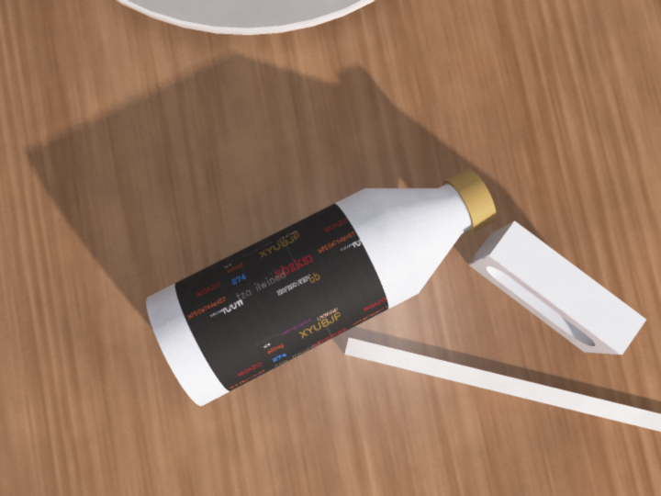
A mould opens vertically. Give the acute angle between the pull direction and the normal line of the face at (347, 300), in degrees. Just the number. 35
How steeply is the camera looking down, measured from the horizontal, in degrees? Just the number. 83
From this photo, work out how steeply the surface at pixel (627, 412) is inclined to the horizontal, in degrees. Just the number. 0
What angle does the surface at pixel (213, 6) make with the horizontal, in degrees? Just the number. 18
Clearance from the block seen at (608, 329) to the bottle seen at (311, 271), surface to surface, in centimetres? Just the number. 0.6
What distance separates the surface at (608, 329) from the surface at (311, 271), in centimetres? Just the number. 14.5
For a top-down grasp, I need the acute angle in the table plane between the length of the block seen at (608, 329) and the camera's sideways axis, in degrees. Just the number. 37
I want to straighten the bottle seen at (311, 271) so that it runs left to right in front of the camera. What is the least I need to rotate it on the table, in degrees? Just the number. 27
